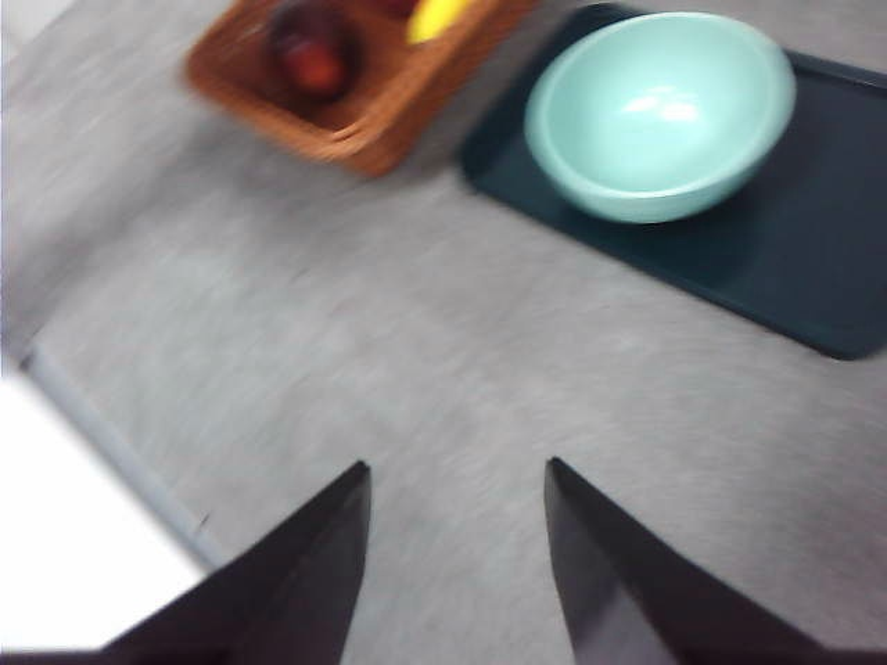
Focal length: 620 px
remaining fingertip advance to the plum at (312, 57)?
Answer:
Around 0.361 m forward.
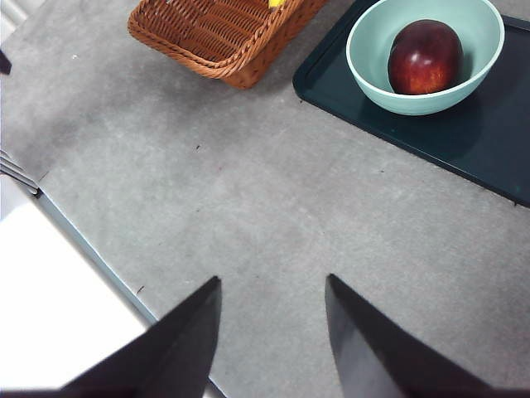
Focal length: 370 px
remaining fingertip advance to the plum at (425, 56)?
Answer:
Around 0.215 m forward.
